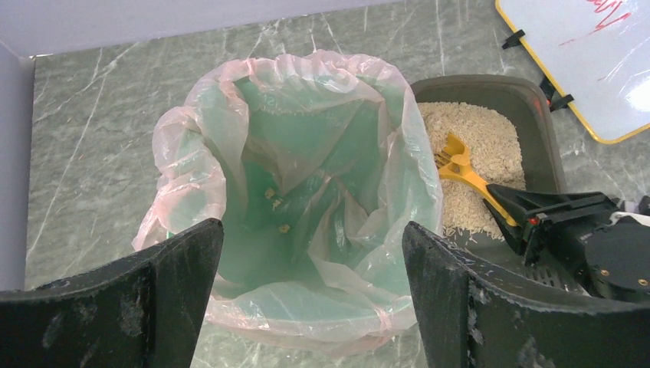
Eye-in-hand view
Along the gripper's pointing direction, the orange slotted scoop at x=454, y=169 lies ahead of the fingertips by 248 millimetres.
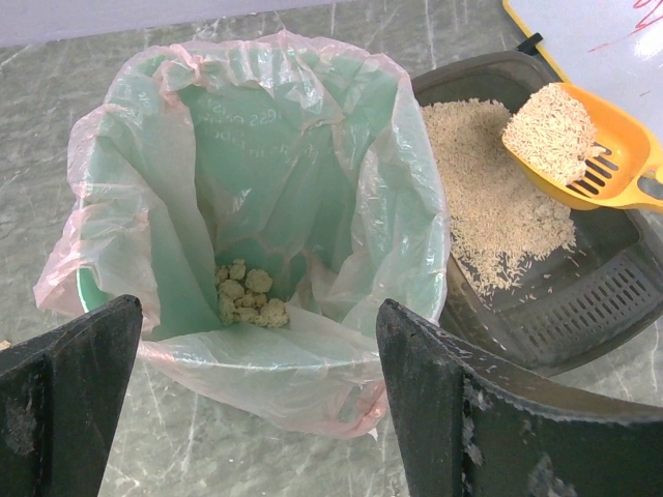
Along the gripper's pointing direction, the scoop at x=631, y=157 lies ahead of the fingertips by 218 millimetres.
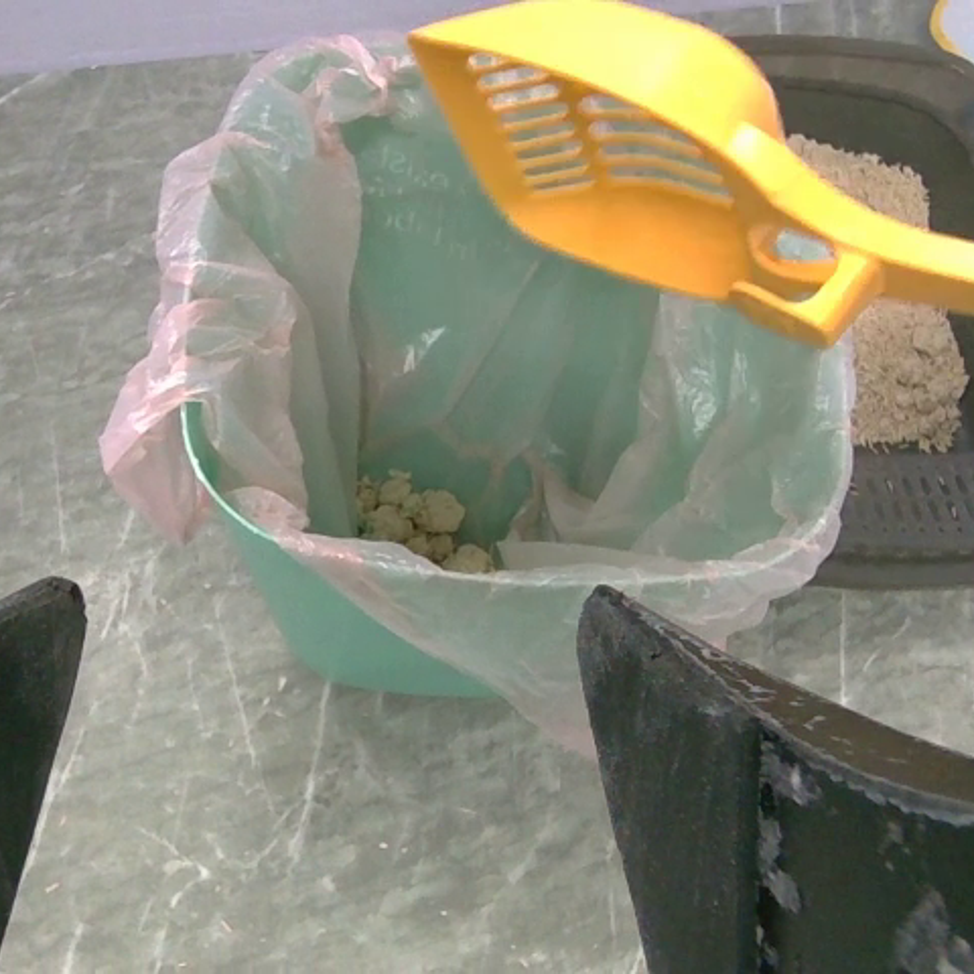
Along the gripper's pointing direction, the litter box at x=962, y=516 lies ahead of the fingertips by 201 millimetres.
